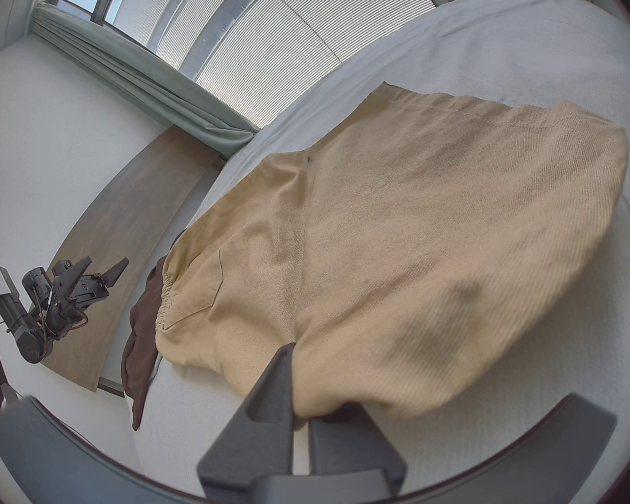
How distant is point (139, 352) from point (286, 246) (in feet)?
1.451

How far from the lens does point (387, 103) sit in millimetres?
158

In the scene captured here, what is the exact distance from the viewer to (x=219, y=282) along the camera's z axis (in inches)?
6.40

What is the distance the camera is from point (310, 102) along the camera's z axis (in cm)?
51.9

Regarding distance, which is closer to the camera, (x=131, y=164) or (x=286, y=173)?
(x=286, y=173)

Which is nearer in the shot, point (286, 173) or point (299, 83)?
point (286, 173)

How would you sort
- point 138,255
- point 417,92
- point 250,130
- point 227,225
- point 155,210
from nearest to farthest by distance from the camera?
point 417,92, point 227,225, point 138,255, point 155,210, point 250,130

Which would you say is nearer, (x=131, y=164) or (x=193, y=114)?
(x=131, y=164)

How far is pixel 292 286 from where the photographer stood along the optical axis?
0.117 m

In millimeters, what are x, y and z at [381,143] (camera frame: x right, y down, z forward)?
(52, -81, 133)

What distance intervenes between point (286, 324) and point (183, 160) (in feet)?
4.288

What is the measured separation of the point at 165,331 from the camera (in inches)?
7.37

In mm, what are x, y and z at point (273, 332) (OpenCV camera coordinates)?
(-23, 46, 108)

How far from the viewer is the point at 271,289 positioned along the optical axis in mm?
118

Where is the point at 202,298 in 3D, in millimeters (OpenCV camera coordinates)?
(-109, 46, 171)

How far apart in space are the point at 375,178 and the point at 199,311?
192mm

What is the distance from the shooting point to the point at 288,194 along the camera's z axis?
16.9 centimetres

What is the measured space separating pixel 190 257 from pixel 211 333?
0.487ft

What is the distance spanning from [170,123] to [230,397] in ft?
4.902

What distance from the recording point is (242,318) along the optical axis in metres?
0.130

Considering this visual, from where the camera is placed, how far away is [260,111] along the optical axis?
3.319ft

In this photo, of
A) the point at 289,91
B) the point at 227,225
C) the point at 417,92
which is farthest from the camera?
the point at 289,91

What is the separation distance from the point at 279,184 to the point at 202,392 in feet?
0.749
